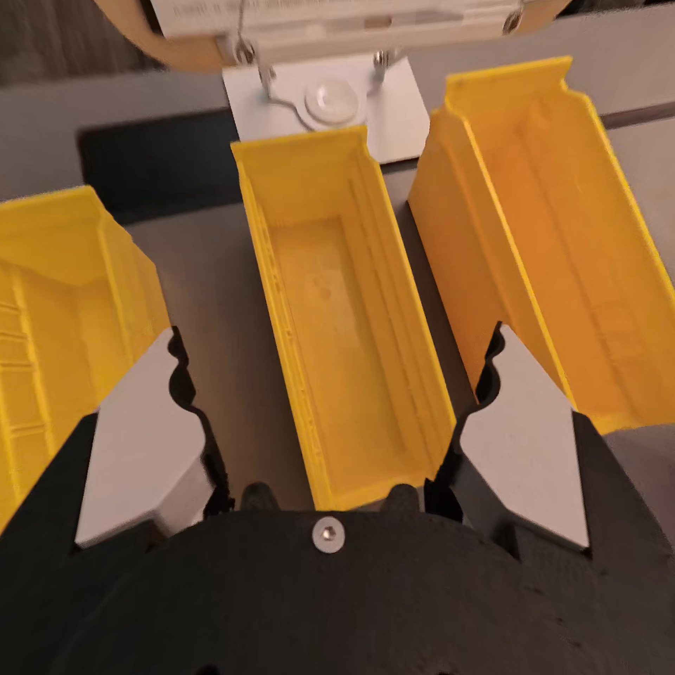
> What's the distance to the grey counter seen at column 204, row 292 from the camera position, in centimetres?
Approximately 29.0 cm.
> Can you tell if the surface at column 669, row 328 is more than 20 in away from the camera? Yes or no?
no
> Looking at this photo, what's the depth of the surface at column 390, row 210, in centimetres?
Close to 21.1 cm.
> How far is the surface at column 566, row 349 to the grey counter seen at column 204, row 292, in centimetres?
Looks like 36.2 cm.
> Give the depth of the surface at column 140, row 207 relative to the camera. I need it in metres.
About 0.297 m.
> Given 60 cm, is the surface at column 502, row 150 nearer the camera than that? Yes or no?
yes
